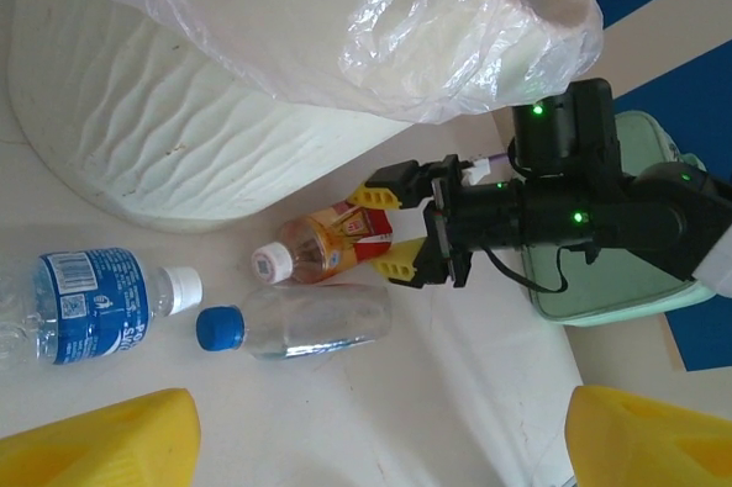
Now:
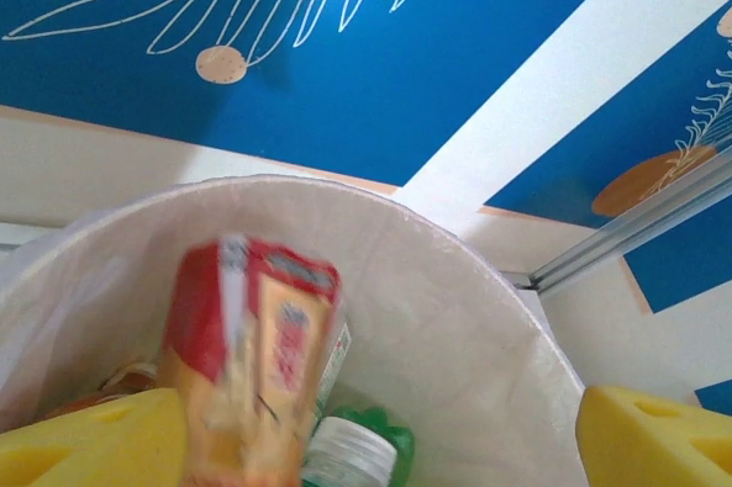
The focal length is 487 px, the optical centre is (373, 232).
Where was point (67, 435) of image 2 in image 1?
on the gripper
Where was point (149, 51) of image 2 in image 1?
out of view
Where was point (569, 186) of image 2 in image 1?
out of view
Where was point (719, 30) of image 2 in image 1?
out of view
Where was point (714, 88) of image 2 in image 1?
out of view
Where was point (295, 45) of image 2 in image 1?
out of view
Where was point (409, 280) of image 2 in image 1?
out of view
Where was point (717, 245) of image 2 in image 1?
out of view
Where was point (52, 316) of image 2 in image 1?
out of view
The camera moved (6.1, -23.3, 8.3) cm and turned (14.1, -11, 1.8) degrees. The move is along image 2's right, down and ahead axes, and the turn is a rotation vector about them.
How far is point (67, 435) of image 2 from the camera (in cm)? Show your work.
Match in image 1: it moves with the camera, so can't triangulate
Estimated depth ≈ 7.3 cm
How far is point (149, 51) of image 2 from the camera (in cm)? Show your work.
Match in image 1: out of view, so can't triangulate
Estimated depth ≈ 32.9 cm
